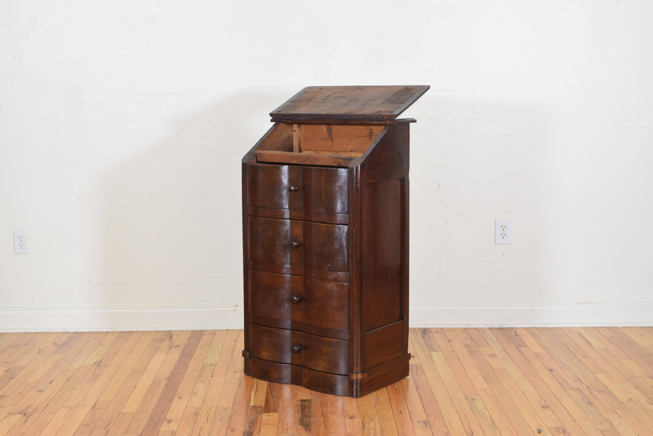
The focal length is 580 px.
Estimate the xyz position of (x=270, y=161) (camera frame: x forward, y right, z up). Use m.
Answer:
(2.06, -0.20, 0.20)

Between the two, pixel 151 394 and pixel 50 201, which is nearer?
pixel 151 394

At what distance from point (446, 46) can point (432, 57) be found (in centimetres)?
8

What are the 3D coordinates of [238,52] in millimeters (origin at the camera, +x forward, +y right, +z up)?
(2629, -399, 747)

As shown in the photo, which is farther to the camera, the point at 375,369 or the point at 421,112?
the point at 421,112

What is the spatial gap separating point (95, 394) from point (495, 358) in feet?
5.06

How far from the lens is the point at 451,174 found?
106 inches

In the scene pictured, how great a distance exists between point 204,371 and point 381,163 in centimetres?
107

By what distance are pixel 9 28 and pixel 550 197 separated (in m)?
2.56

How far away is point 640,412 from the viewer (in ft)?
6.20

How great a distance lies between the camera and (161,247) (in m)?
2.74

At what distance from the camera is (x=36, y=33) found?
102 inches

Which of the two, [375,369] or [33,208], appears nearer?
[375,369]

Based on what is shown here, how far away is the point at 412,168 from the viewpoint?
2.70m

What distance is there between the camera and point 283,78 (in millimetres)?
2646

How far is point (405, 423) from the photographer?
1.85 meters

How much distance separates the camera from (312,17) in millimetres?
2611

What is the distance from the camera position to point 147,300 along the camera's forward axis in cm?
276

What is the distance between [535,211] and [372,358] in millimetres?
1184

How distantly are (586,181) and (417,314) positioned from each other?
39.5 inches

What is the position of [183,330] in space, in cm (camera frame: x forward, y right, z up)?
(276, -68, -53)
